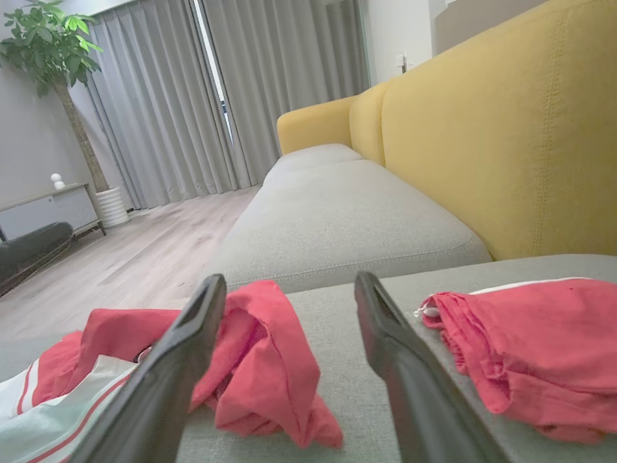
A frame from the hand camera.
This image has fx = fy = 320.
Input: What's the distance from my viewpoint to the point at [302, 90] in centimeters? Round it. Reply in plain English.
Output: The point at [302, 90] sits about 336 centimeters away.
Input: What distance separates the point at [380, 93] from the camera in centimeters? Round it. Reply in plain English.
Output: It's roughly 152 centimeters from the lens.
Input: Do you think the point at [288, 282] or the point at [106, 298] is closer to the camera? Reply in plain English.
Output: It looks like the point at [288, 282] is nearer.
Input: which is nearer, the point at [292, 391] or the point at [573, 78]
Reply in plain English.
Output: Should be the point at [292, 391].
